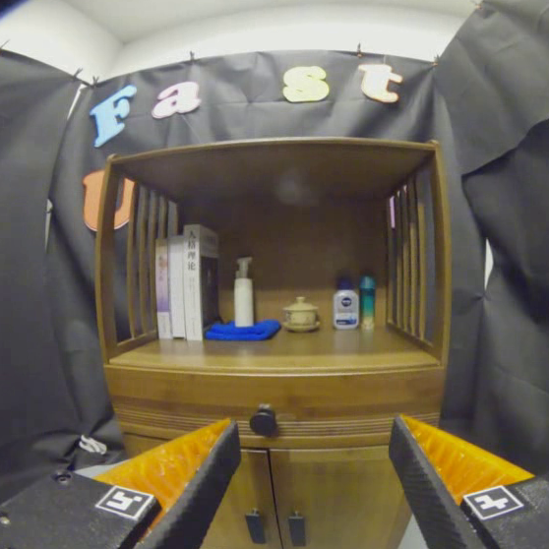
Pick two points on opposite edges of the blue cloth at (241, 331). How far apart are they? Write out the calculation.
True size ~ 17.2 cm
Edges: (205, 334), (279, 329)
Apparent size = sqrt((279 - 205)**2 + (334 - 329)**2) = 74 px
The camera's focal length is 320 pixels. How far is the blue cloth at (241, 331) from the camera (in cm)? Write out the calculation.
Depth = focal length * true size / apparent size = 320 * 17.2 / 74 = 74.4 cm
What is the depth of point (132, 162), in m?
0.471
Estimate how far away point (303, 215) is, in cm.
80.4
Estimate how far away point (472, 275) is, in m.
1.072
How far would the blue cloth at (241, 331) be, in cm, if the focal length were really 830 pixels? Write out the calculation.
Depth = focal length * true size / apparent size = 830 * 17.2 / 74 = 192.9 cm
